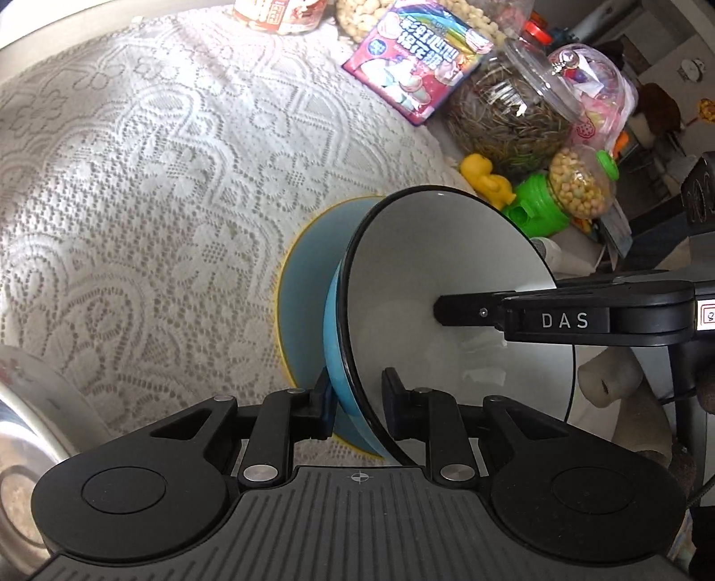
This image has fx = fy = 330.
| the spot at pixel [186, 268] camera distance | 201 millimeters |
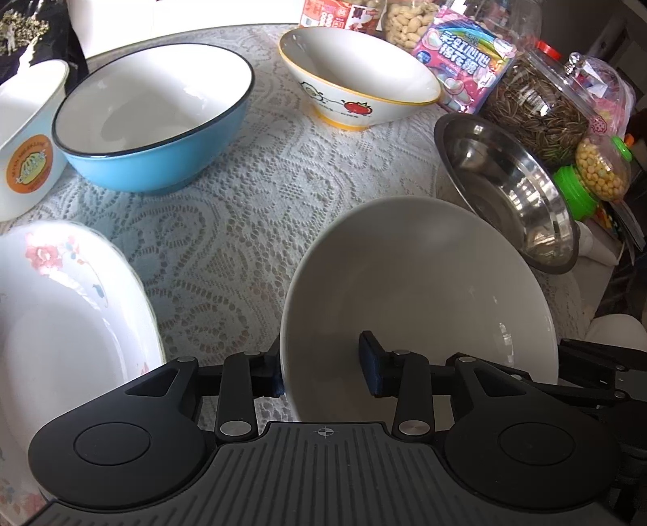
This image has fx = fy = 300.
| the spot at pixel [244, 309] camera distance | 171 millimeters |
